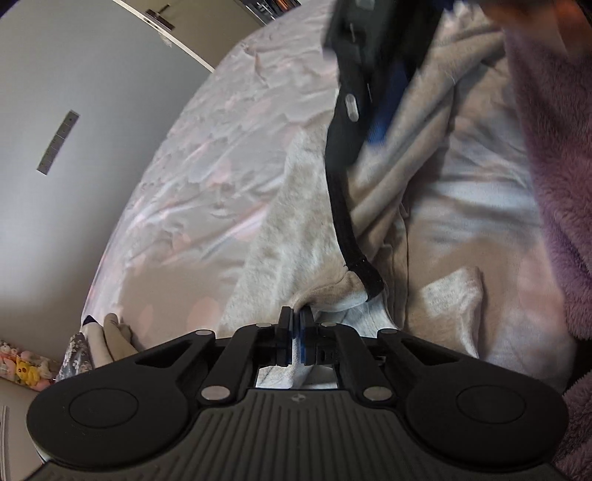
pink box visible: no
